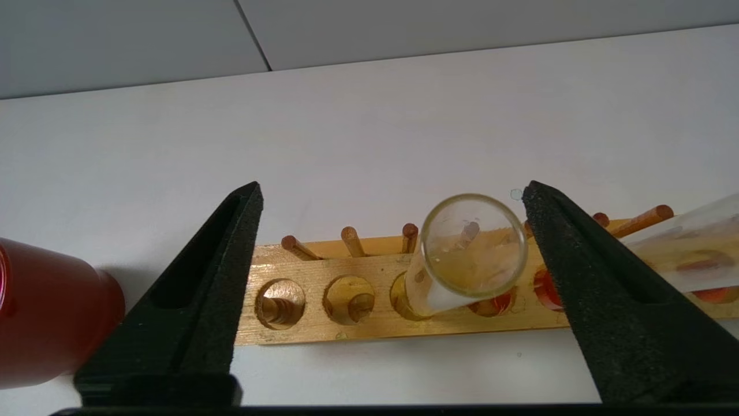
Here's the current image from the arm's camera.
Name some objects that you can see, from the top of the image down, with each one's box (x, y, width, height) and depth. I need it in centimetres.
1. clear plastic tube: [621, 194, 118, 98]; 9.1 cm
2. wooden test tube rack: [235, 206, 504, 140]; 16.9 cm
3. red cup: [0, 238, 125, 150]; 20.0 cm

